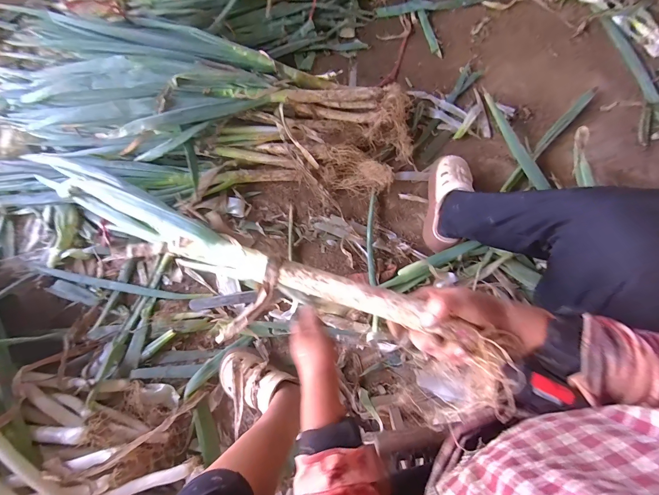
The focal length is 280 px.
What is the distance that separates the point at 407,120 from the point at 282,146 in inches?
14.88

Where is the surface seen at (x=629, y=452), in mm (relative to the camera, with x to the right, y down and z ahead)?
(210, 143, 196)

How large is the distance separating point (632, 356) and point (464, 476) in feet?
0.622

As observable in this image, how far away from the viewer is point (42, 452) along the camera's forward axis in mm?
530

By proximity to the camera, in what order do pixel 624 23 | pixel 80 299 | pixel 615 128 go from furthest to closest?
pixel 624 23 > pixel 615 128 > pixel 80 299

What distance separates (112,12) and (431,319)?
4.064 feet

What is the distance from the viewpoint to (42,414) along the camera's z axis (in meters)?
0.572

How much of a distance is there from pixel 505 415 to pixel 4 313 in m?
0.986

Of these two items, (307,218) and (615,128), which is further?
(615,128)

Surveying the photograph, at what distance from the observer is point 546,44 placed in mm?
957

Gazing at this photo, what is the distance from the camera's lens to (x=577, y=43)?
97.4 centimetres

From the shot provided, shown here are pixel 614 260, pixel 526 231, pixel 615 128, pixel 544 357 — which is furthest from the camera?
pixel 615 128

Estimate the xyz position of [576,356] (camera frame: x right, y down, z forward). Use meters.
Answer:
(0.235, 0.104, 0.267)

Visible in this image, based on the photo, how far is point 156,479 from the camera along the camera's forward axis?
0.521 metres

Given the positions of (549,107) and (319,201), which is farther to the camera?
(549,107)

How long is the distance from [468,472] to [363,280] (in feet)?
1.561

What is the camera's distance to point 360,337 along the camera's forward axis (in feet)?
2.186

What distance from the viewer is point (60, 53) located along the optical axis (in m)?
0.719

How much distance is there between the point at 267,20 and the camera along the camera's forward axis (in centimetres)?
90.9

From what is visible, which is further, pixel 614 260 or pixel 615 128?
pixel 615 128

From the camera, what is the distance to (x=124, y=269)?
2.342 ft

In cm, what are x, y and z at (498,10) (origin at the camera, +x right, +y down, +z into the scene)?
(61.7, -86.4, 102.2)

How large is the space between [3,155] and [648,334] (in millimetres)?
1349
